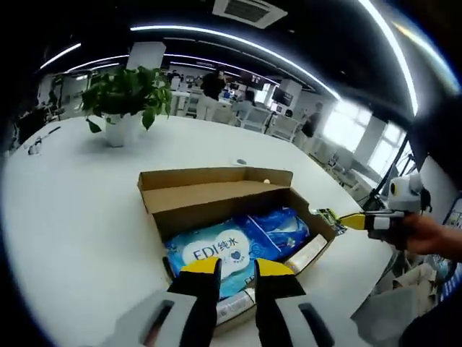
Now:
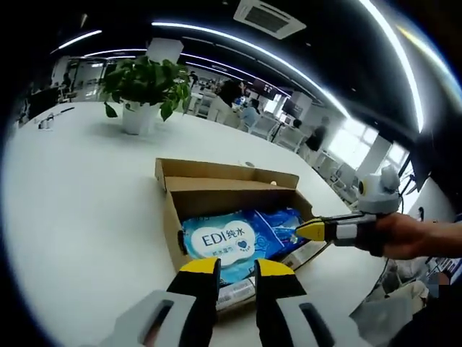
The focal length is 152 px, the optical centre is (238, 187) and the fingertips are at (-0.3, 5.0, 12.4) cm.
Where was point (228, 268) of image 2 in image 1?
[223, 282]
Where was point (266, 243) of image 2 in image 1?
[262, 250]
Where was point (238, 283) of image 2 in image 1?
[234, 296]
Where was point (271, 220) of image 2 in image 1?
[265, 224]
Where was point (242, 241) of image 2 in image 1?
[235, 252]
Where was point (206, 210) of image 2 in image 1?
[196, 223]
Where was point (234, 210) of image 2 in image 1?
[226, 218]
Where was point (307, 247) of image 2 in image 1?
[306, 250]
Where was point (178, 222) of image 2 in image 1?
[162, 246]
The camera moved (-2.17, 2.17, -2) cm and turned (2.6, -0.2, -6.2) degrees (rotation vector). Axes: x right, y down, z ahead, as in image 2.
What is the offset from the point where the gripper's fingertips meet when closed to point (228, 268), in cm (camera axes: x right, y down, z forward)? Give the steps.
Same point in image 1: (223, 282)
Lens distortion: too large to triangulate
Depth by eye ≈ 19.6 cm
Right of the camera ≈ -1.4 cm
Down from the camera ≈ 11.5 cm
Offset = (right, down, depth) - fingertips = (-1.4, 11.5, 19.6) - (-0.3, 5.0, 12.4) = (-1.1, 6.5, 7.2) cm
Between the fingers? no
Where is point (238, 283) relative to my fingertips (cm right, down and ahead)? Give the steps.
Same point in image 1: (234, 296)
Lens distortion: too large to triangulate
Depth by eye ≈ 17.8 cm
Right of the camera ≈ 0.1 cm
Down from the camera ≈ 12.9 cm
Offset = (right, down, depth) - fingertips = (0.1, 12.9, 17.8) - (-0.3, 5.0, 12.4) = (0.4, 7.9, 5.4) cm
Between the fingers? no
